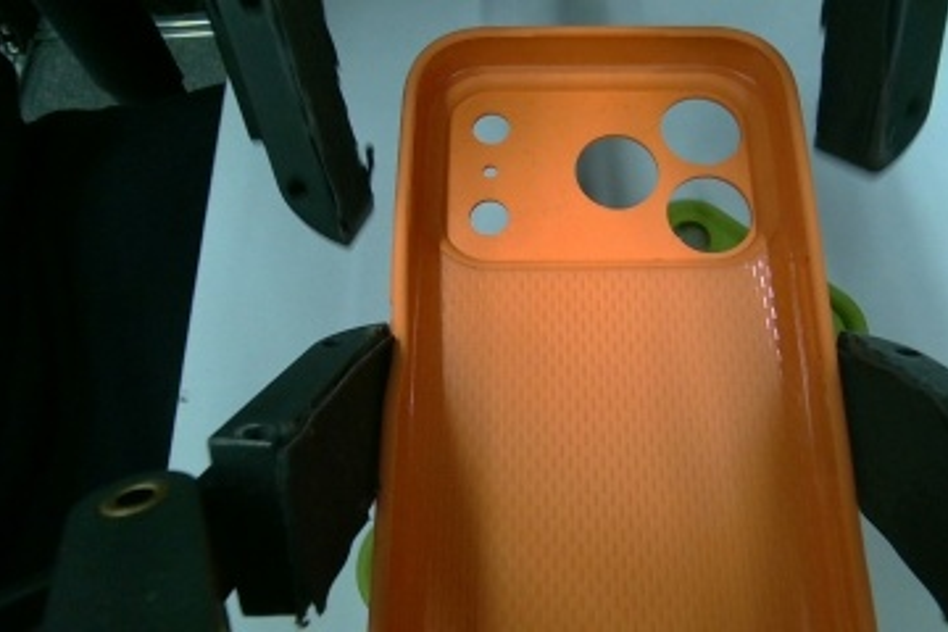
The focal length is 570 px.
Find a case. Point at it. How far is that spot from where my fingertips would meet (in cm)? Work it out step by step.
Where the fingertips would meet: pixel (597, 349), depth ≈ 11.2 cm
Case: pixel (614, 396), depth ≈ 8.9 cm
Forward = object depth − fingertip depth = 8.9 − 11.2 = -2.3 cm
Right of the fingertips ≈ 0.1 cm
Down from the fingertips ≈ 0.6 cm
Distance = √(forward² + right² + down²) = √((-2.3)² + 0.1² + 0.6²) = 2.4 cm
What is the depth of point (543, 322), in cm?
9.2
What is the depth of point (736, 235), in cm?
17.7
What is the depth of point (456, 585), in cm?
8.1
